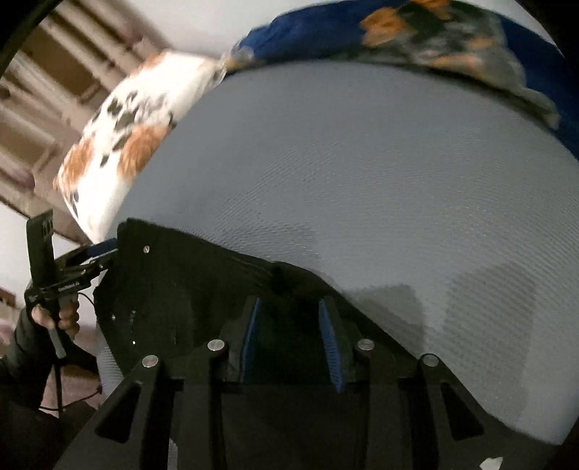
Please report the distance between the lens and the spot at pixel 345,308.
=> ~0.147 m
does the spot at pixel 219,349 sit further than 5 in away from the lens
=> No
